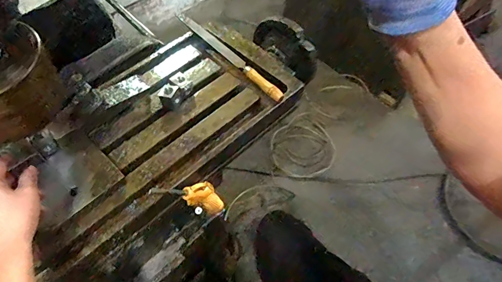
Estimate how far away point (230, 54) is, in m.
0.627
